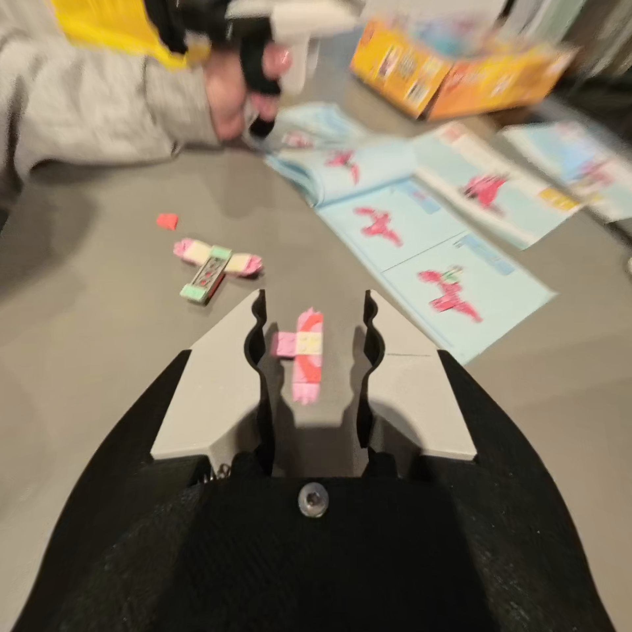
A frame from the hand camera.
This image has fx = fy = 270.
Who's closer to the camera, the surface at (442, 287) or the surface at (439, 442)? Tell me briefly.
The surface at (439, 442), by the look of it.
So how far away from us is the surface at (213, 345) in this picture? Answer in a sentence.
It's roughly 9.5 cm from the lens.
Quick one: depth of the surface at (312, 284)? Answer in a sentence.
The camera is 21.8 cm from the surface at (312, 284).
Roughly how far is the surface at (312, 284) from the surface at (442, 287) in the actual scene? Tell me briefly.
About 11.0 cm.
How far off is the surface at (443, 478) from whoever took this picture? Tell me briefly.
Estimated at 5.7 cm.
